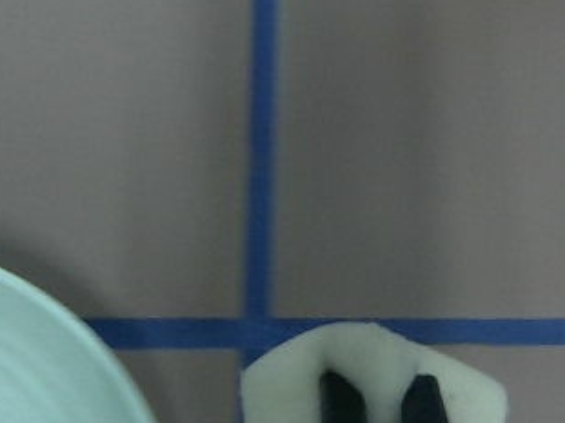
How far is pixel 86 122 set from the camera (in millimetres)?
282

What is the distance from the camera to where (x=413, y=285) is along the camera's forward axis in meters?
0.30

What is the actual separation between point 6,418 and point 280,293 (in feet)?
0.30

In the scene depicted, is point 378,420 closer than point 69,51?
Yes

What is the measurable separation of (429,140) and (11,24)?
0.15m

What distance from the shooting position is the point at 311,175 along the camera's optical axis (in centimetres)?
30.0

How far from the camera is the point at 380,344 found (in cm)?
16.1

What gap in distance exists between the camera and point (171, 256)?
28.4cm

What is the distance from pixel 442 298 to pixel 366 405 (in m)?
0.16

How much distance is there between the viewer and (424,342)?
0.997ft

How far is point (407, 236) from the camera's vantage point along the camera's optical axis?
30.7 centimetres

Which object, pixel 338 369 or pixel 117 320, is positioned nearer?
pixel 338 369

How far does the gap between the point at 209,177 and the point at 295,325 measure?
5.8cm

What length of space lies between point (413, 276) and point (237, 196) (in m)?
0.07

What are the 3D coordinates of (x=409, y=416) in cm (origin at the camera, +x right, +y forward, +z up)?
(2.1, 14.5, -3.4)

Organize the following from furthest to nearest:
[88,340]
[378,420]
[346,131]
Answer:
[346,131] → [88,340] → [378,420]

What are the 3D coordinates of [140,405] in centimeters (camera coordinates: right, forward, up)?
(-4.0, 24.9, -5.5)

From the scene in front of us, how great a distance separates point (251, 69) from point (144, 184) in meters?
0.06

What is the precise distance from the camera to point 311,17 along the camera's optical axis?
12.14 inches

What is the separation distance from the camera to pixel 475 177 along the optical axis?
0.32 m

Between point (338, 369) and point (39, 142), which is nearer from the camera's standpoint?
point (338, 369)

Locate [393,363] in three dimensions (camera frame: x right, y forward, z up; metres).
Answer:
(0.020, 0.156, -0.028)

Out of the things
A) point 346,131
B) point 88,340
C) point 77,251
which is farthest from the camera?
point 346,131
